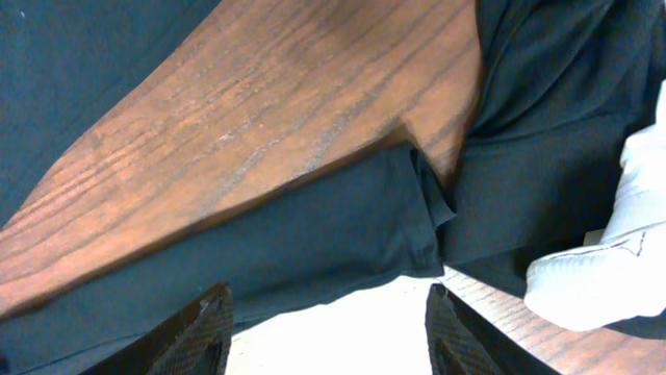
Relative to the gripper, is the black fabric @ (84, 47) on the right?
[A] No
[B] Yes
[A]

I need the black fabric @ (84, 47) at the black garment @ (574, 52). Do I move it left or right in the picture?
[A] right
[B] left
[A]

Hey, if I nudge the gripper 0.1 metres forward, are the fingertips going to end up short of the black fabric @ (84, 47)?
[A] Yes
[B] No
[A]

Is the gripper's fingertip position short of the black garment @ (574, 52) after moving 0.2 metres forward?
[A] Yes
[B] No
[B]

